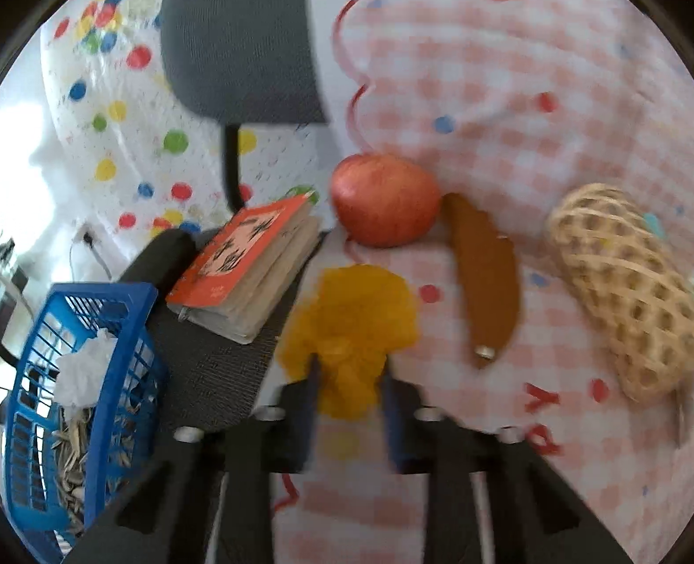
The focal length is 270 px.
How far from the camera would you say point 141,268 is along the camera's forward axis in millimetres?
152

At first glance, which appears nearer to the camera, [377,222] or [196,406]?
[196,406]

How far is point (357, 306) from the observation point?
121 millimetres

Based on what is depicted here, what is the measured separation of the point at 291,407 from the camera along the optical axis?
8.2 centimetres

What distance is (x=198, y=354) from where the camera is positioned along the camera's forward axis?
0.14m

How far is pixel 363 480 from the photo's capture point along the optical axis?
0.313 feet

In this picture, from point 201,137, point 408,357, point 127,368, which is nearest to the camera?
point 127,368

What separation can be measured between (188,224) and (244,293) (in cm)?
35.6

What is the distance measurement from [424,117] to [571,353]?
181 mm

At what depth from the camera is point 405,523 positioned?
7.9cm

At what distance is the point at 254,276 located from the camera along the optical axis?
145 mm

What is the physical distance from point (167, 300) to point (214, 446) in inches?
5.07

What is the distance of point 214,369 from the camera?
0.445 feet

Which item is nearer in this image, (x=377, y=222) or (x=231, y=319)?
(x=231, y=319)

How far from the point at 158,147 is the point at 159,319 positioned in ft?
0.97

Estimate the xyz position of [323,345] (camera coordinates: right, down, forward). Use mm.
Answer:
(-10, 26, 111)

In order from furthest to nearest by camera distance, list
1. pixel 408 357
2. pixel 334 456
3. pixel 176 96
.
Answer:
1. pixel 176 96
2. pixel 408 357
3. pixel 334 456

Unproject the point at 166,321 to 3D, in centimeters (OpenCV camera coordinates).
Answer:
(-12.4, 2.5, 15.6)

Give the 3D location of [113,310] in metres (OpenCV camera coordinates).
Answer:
(-0.127, 0.013, 0.107)

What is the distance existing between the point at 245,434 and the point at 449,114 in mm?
206

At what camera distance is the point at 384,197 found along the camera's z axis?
16.9cm

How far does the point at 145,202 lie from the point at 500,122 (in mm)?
506

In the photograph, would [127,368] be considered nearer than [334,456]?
Yes
